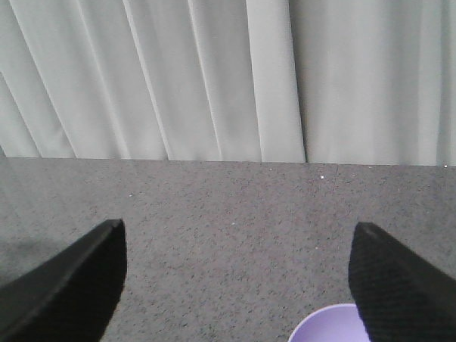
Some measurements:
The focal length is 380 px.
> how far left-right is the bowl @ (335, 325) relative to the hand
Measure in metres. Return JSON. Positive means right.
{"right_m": 0.102}
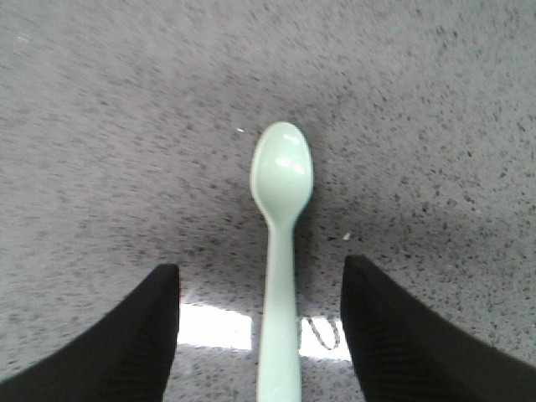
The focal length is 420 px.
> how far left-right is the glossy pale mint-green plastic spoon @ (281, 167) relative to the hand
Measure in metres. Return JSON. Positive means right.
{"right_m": 0.015}
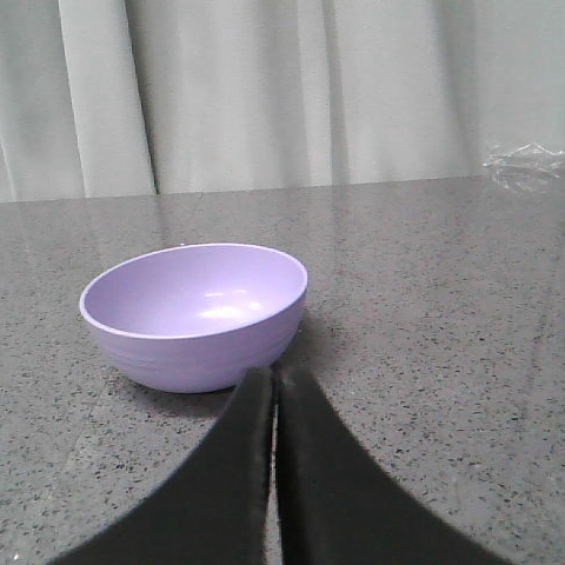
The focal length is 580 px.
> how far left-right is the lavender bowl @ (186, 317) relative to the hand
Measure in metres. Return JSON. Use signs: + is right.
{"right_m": -0.057}
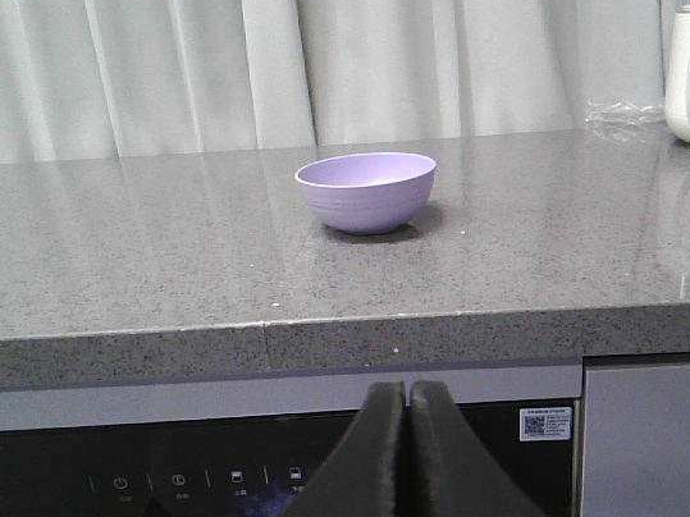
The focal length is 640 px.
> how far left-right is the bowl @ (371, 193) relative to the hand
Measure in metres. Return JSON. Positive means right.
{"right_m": -0.025}
